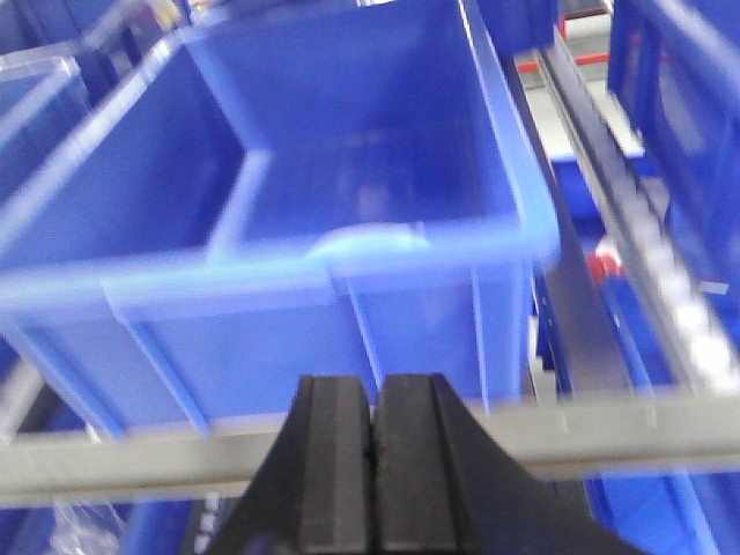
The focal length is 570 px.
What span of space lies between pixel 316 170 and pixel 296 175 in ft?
0.083

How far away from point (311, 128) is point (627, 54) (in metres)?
0.382

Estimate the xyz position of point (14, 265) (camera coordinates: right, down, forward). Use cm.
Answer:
(-23.6, 0.4, 38.3)

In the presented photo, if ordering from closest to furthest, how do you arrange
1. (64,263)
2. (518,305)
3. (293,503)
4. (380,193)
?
(293,503) < (518,305) < (64,263) < (380,193)

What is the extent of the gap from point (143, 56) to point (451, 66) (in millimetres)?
494

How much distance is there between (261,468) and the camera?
0.280 ft

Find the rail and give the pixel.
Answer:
[648, 441]

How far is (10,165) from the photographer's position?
21.49 inches

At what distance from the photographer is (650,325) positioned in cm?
45.9

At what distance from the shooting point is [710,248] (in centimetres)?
48.5

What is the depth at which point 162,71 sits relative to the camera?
2.001 feet

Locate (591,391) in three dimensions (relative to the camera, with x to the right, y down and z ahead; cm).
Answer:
(15.2, 9.1, 39.6)

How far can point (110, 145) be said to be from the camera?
49.6 centimetres

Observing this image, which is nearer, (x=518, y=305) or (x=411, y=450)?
(x=411, y=450)

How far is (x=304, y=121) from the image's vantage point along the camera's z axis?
0.736m

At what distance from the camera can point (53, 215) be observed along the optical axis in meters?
0.420

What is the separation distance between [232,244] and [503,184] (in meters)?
0.346

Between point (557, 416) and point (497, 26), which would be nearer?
point (557, 416)
